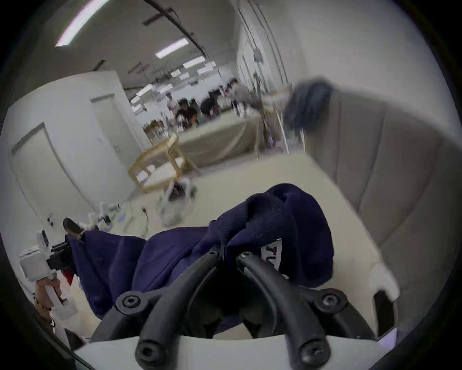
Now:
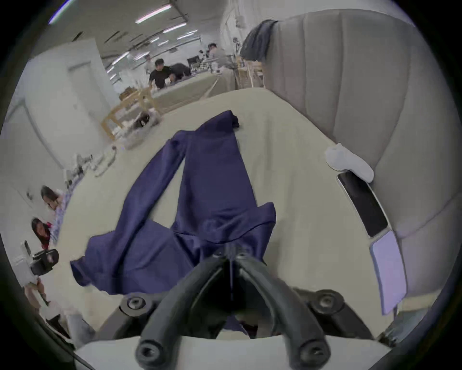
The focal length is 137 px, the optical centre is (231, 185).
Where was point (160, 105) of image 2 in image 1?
[189, 151]
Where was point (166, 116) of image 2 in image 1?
[200, 183]
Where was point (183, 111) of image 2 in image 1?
[221, 184]
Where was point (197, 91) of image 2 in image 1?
[226, 137]
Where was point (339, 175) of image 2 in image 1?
[374, 297]
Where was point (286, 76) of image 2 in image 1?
[347, 171]
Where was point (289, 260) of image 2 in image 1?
out of view
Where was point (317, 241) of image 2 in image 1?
out of view
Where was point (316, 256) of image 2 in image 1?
out of view
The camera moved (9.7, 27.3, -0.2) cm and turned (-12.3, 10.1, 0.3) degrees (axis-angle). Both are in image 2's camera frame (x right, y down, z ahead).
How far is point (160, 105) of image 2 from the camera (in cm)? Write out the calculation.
In image 1: (189, 151)
Lens distortion: too large to triangulate
Depth by eye ≈ 152.8 cm
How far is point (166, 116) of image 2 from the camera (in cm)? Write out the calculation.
In image 1: (200, 183)
Lens distortion: too large to triangulate
Depth by eye ≈ 74.0 cm
